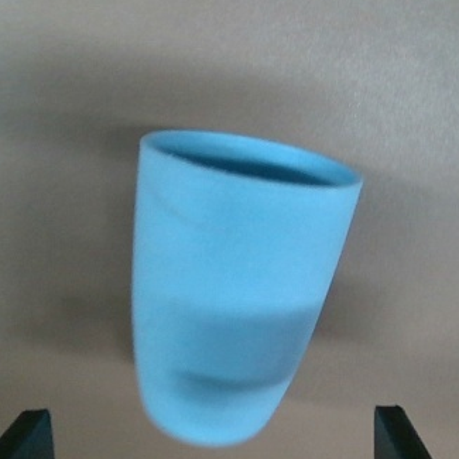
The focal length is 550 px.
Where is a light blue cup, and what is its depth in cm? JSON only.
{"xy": [242, 222], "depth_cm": 16.6}
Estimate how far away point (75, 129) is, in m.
0.226
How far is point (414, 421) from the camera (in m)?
0.250
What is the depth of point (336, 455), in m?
0.256
